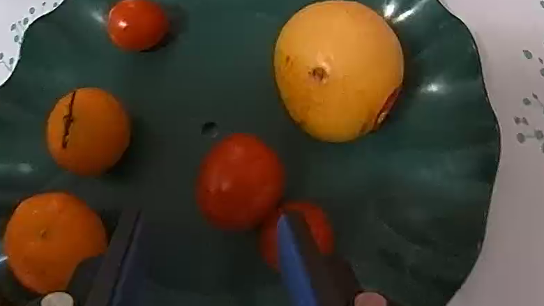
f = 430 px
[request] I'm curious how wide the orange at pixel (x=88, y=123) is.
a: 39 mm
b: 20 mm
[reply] a
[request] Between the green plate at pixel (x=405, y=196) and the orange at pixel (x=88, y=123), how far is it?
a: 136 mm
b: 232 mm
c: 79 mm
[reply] a
